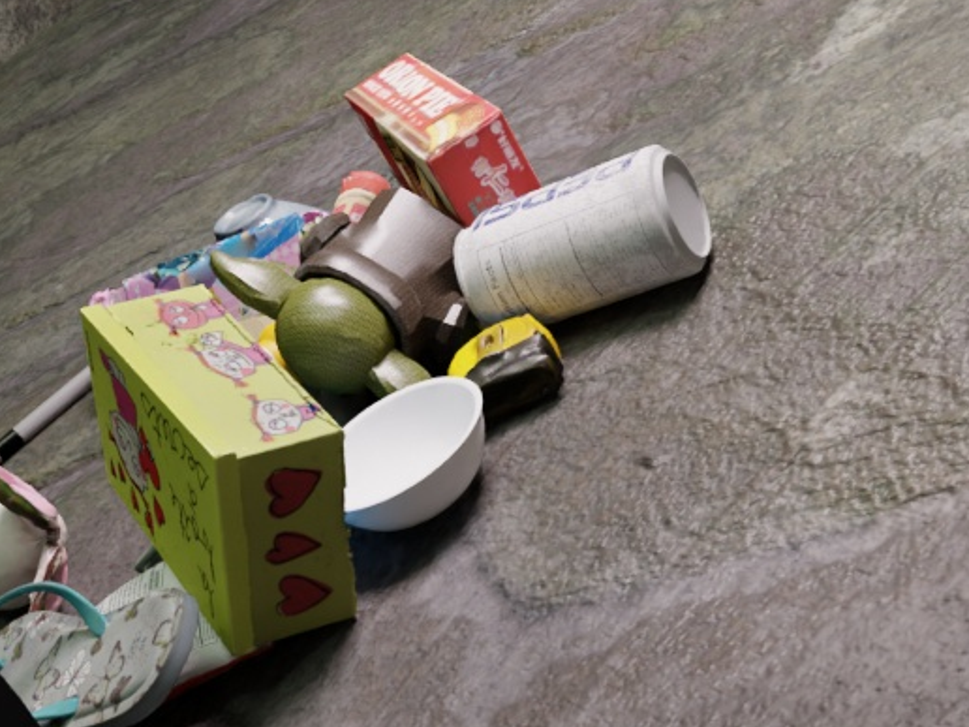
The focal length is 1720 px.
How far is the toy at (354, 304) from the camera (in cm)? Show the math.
Opposite edges: (246, 304), (461, 226)
Physical size ≈ 14.2 cm
Apparent size = √((461 - 246)² + (304 - 226)²) = 229 px
Distance from the camera = focal length × physical size / apparent size = 1720 × 14.2 / 229 = 106.7 cm
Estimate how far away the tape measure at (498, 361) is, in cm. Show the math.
Opposite edges: (447, 375), (547, 327)
Physical size ≈ 6.4 cm
Apparent size = √((547 - 447)² + (375 - 327)²) = 111 px
Distance from the camera = focal length × physical size / apparent size = 1720 × 6.4 / 111 = 99.2 cm
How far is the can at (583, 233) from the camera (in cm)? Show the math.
Opposite edges: (460, 288), (703, 197)
Physical size ≈ 15.3 cm
Apparent size = √((703 - 460)² + (288 - 197)²) = 259 px
Distance from the camera = focal length × physical size / apparent size = 1720 × 15.3 / 259 = 101.6 cm
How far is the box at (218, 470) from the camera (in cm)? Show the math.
Opposite edges: (193, 287), (261, 650)
Physical size ≈ 20.2 cm
Apparent size = √((261 - 193)² + (650 - 287)²) = 369 px
Distance from the camera = focal length × physical size / apparent size = 1720 × 20.2 / 369 = 94.2 cm
